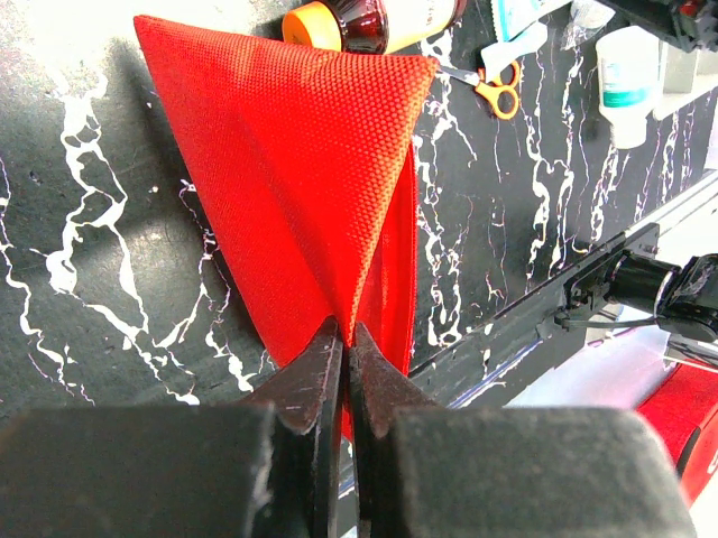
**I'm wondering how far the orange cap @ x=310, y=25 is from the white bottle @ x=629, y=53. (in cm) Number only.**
31.3

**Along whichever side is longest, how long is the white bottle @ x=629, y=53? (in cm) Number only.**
10.4

